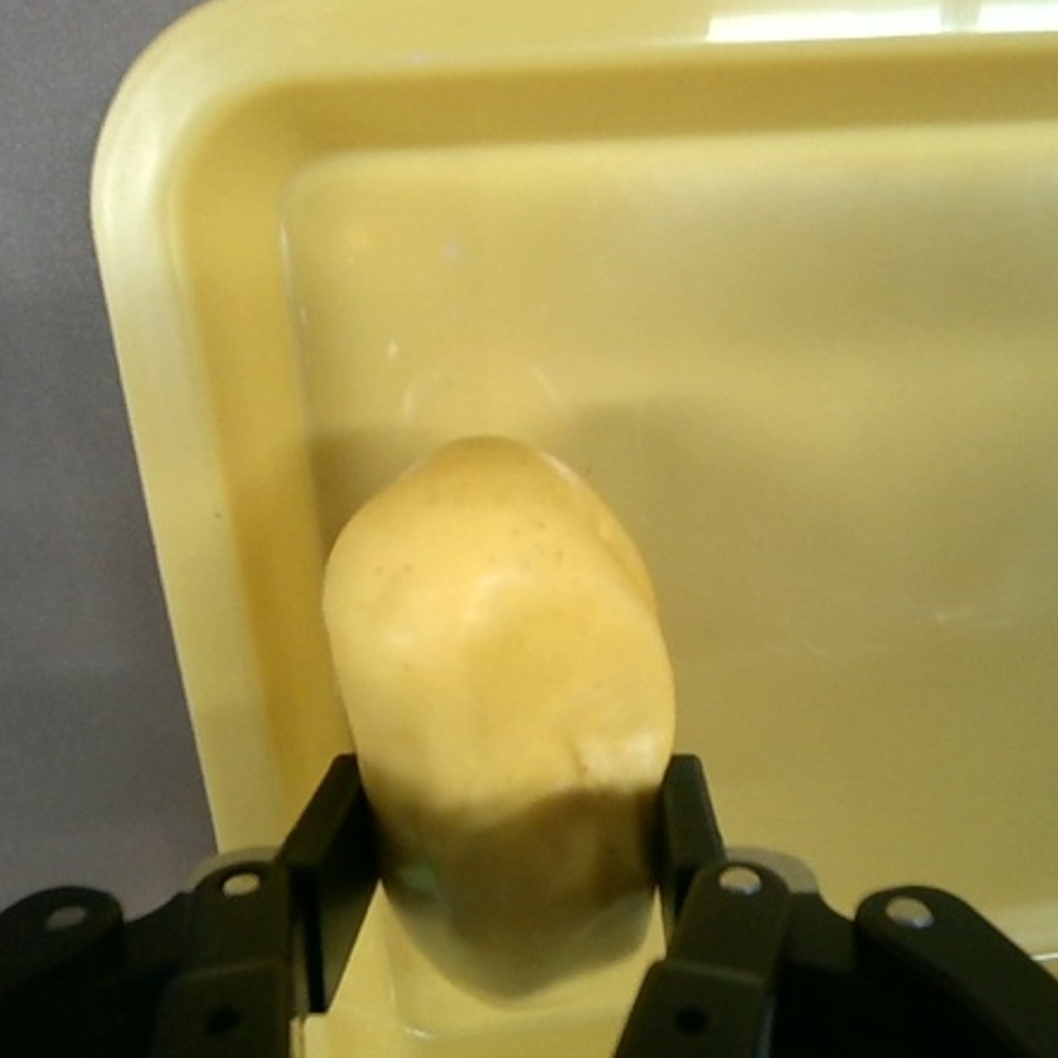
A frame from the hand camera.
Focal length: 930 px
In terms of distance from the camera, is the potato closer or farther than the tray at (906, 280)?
closer
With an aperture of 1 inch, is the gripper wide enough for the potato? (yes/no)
no
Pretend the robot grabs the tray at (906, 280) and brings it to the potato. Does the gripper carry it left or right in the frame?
left
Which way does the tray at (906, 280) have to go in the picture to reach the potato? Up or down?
down
